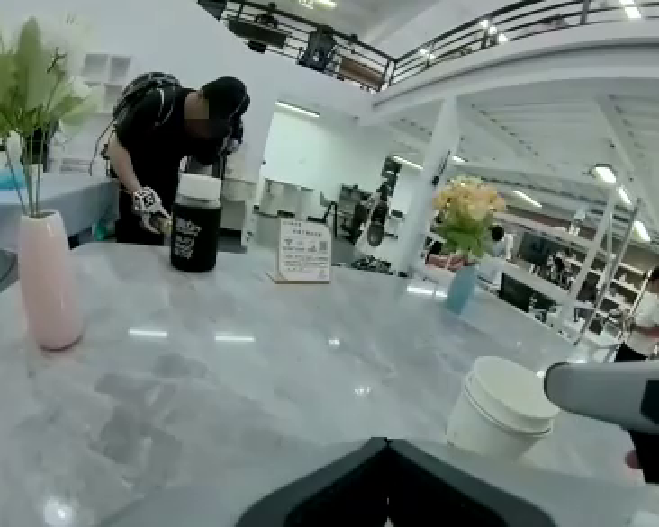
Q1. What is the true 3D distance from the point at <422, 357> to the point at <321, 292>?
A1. About 0.230 m.

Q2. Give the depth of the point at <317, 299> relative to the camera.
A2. About 0.482 m.

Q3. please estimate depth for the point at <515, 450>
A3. About 0.128 m.

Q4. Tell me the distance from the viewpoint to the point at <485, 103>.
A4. About 2.734 m.

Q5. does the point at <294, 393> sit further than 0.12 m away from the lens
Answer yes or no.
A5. Yes.

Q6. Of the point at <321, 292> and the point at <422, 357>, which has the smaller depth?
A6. The point at <422, 357>.

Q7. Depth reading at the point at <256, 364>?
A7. About 0.282 m.

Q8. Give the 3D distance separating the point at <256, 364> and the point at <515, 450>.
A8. About 0.256 m.

